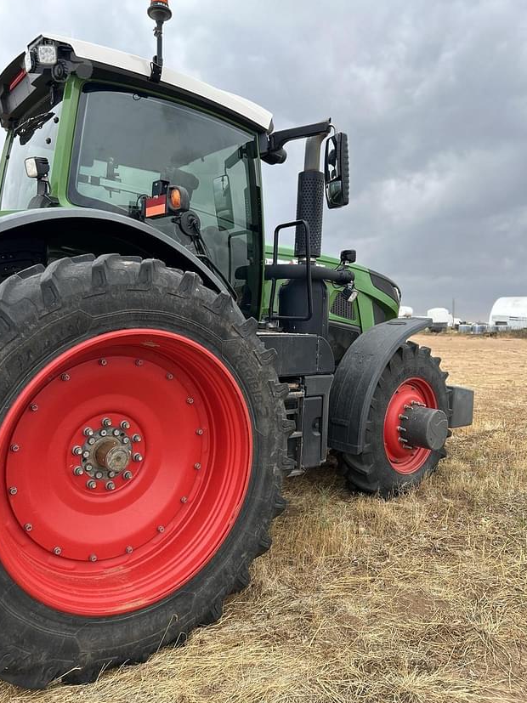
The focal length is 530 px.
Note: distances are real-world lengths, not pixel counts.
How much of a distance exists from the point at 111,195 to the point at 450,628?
2600 mm

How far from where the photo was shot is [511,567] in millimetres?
2906

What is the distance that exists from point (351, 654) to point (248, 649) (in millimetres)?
414

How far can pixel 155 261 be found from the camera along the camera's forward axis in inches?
85.9

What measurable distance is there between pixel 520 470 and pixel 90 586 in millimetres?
3787

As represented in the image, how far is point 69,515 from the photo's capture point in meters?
2.15

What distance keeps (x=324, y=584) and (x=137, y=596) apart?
1.02 meters

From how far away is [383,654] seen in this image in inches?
85.1

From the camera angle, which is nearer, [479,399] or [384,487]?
[384,487]

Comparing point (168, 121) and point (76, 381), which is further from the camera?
point (168, 121)

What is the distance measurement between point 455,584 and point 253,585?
3.39 feet

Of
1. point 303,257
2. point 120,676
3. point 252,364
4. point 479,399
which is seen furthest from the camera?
point 479,399

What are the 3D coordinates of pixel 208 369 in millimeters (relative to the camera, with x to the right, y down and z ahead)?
(-245, 80, 2386)

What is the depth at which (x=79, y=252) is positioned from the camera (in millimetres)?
2579

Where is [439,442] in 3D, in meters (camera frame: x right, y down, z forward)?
(1.32, 0.68, 4.02)

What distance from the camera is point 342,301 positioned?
4.61 metres

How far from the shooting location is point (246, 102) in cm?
329

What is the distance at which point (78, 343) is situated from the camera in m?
1.95

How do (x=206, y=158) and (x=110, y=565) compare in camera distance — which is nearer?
(x=110, y=565)

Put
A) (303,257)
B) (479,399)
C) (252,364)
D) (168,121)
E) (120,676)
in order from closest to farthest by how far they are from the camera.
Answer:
1. (120,676)
2. (252,364)
3. (168,121)
4. (303,257)
5. (479,399)

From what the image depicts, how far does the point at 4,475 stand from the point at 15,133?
7.51ft

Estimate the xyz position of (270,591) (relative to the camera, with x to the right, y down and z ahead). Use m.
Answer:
(0.04, 1.18, 2.63)

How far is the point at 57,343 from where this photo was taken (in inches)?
74.8
